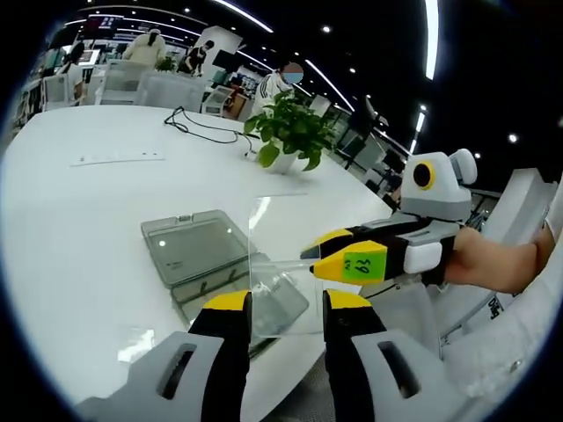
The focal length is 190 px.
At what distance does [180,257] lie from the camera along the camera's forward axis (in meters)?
0.22

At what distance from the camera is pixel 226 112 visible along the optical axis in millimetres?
3886

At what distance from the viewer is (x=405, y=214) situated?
170 mm

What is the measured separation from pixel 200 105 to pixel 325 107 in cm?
521.8

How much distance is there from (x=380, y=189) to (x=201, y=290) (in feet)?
18.83

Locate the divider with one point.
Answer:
(283, 265)

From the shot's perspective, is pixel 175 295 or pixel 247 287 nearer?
pixel 175 295

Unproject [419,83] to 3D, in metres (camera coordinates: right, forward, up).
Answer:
(2.639, 2.287, 2.490)

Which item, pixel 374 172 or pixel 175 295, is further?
pixel 374 172

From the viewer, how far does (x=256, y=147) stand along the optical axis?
854 mm

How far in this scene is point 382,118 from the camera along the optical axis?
177.16 inches

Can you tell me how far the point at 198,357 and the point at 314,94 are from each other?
20.403 ft

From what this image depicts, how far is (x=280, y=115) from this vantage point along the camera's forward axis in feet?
2.01

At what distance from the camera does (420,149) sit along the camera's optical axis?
425.9cm

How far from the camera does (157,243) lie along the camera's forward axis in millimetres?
214

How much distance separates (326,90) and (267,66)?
6.452 ft

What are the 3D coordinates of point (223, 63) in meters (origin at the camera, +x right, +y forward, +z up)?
(-1.218, 2.614, 2.837)

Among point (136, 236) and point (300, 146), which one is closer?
point (136, 236)
